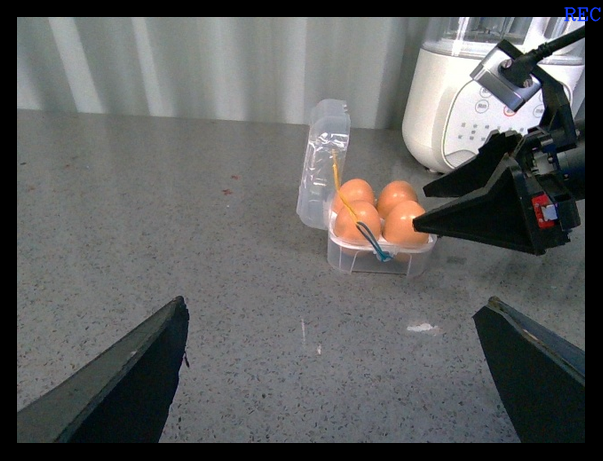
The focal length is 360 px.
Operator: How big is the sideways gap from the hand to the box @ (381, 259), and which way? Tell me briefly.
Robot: For the box @ (381, 259): 63 mm to the right.
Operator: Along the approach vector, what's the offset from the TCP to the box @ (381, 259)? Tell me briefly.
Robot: The box @ (381, 259) is 184 mm ahead.
